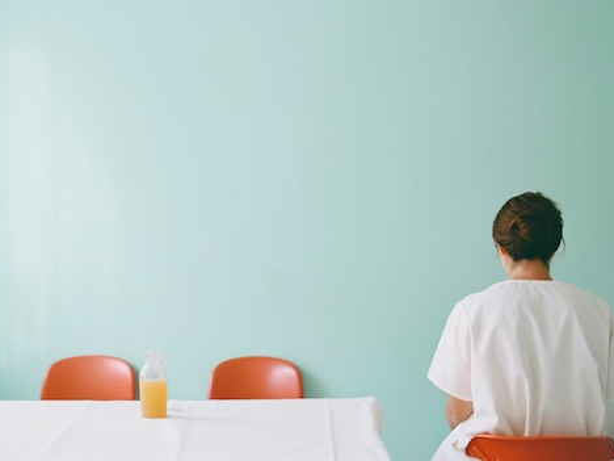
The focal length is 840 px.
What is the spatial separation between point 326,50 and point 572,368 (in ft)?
6.00

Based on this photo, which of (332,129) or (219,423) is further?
(332,129)

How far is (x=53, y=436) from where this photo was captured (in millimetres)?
2342

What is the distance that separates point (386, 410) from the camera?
360 centimetres

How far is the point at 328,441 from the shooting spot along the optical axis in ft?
7.60

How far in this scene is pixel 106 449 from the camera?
87.0 inches

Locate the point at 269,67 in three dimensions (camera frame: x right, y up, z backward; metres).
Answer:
(-0.16, 0.69, -3.56)

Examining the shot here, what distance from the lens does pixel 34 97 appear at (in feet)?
11.7

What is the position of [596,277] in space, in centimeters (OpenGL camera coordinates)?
(122, -20, -361)

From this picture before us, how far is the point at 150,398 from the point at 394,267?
4.61 feet

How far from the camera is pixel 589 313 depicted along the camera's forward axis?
2.28 meters

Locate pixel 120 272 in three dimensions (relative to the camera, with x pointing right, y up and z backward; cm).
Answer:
(-80, -18, -358)

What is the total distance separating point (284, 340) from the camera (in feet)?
11.8

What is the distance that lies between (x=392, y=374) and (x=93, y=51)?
1874 millimetres

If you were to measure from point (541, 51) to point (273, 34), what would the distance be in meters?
1.13

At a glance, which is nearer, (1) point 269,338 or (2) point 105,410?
(2) point 105,410

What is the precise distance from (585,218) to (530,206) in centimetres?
137

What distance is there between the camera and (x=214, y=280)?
3587 mm

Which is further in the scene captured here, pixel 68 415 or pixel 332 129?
pixel 332 129

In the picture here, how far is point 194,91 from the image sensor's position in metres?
3.57

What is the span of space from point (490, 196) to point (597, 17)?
2.85 feet
